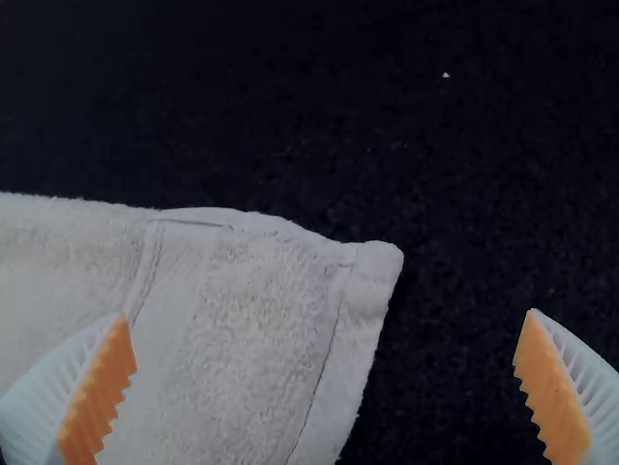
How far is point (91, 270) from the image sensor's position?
0.566ft

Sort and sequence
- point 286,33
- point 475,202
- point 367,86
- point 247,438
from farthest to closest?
1. point 286,33
2. point 367,86
3. point 475,202
4. point 247,438

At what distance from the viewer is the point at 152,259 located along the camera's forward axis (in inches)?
6.69

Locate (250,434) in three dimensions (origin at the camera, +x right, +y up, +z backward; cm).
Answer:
(-1.8, -5.3, -13.9)

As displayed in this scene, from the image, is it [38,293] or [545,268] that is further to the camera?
[38,293]

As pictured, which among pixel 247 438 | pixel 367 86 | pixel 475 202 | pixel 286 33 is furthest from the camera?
pixel 286 33

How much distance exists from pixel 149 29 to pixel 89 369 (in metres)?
0.20

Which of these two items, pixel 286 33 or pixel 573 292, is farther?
pixel 286 33

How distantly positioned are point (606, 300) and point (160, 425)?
141 mm

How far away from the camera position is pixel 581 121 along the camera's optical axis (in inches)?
6.78

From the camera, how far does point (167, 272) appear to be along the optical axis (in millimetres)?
168

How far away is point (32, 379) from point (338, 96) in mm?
148

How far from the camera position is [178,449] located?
0.14m

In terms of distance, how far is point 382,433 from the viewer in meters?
0.14

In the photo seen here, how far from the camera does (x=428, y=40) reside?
202 millimetres

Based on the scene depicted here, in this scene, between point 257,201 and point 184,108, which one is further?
point 184,108

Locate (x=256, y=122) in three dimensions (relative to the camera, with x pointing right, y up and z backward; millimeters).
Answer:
(-22, 45, -196)

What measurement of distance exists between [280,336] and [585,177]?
0.12 meters

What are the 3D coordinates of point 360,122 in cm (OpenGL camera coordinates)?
(1.6, 4.3, -18.7)

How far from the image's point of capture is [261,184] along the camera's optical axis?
18.2cm

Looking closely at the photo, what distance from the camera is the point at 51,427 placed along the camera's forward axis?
82 mm

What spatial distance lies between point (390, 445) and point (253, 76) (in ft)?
0.49

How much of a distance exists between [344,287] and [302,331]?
0.058ft
